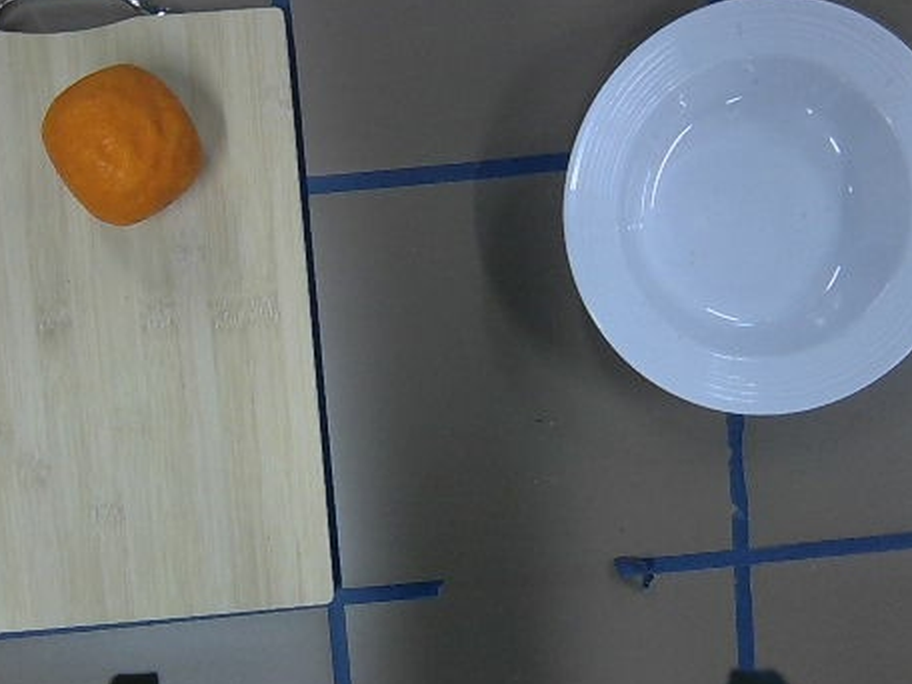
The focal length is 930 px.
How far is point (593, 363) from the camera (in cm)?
53.3
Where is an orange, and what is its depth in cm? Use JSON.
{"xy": [121, 139], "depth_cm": 43.1}
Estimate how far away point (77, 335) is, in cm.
51.1
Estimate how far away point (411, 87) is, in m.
0.51
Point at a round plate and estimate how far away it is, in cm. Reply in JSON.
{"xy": [769, 199], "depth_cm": 52.1}
